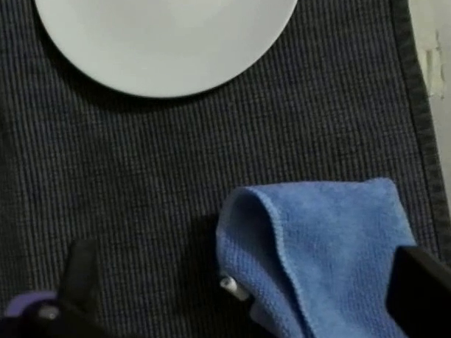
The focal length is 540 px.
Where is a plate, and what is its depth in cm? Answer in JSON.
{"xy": [165, 6], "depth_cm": 28.5}
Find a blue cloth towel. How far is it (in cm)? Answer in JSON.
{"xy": [309, 234], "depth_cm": 24.4}
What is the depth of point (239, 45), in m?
0.28
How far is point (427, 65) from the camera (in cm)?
27.9
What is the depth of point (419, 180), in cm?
27.6
